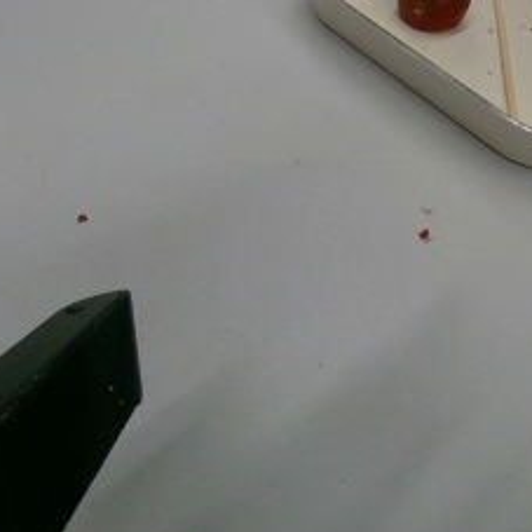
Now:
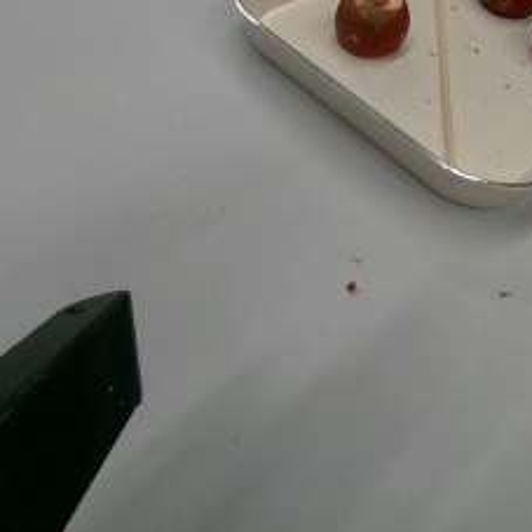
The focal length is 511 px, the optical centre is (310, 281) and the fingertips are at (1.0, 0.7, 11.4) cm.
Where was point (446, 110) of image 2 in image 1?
[507, 80]
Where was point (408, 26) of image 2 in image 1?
[469, 2]
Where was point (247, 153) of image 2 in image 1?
[316, 113]
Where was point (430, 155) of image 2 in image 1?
[498, 112]
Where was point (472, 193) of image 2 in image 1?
out of view
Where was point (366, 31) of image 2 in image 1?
[430, 4]
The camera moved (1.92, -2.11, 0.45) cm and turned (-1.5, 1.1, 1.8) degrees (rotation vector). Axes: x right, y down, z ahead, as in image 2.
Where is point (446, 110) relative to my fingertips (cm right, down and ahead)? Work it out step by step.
Same point in image 1: (507, 80)
Lens distortion: small
Without the rotation = (507, 80) rotated by (1.5, -1.1, -1.8) degrees = (491, 60)
Disparity in y = 60 − 110 = -50 px
Pixels from centre = 60 − 281 = -221 px
Depth = (focal length × move down − pixels from centre × move ahead) ÷ disparity = (511 × (-2.11) − (-221) × 0.45) ÷ (-50) = (-1078.21 − (-99.45)) ÷ (-50) = -978.76 ÷ (-50) = 19.6 cm
Right of the camera = (x − centre x) × depth ÷ focal length = (446 − 310) × 19.6 ÷ 511 = 5.2 cm
Down from the camera = (y − centre y) × depth ÷ focal length = (110 − 281) × 19.6 ÷ 511 = -6.6 cm
From the fingertips = (right, down, depth) − fingertips = (5.2, -6.6, 19.6) − (1.0, 0.7, 11.4) = (4.2, -7.3, 8.2) cm
Between the fingers? no
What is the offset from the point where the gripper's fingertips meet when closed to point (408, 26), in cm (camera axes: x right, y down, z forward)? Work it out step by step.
Same point in image 1: (469, 2)
Lens distortion: small
Without the rotation = (469, 2) rotated by (1.5, -1.1, -1.8) degrees = (451, -19)
Disparity in y = -19 − 26 = -45 px
Pixels from centre = -19 − 281 = -300 px
Depth = (focal length × move down − pixels from centre × move ahead) ÷ disparity = (511 × (-2.11) − (-300) × 0.45) ÷ (-45) = (-1078.21 − (-135)) ÷ (-45) = -943.21 ÷ (-45) = 21.0 cm
Right of the camera = (x − centre x) × depth ÷ focal length = (408 − 310) × 21.0 ÷ 511 = 4.0 cm
Down from the camera = (y − centre y) × depth ÷ focal length = (26 − 281) × 21.0 ÷ 511 = -10.5 cm
From the fingertips = (right, down, depth) − fingertips = (4.0, -10.5, 21.0) − (1.0, 0.7, 11.4) = (3.0, -11.2, 9.6) cm
Between the fingers? no
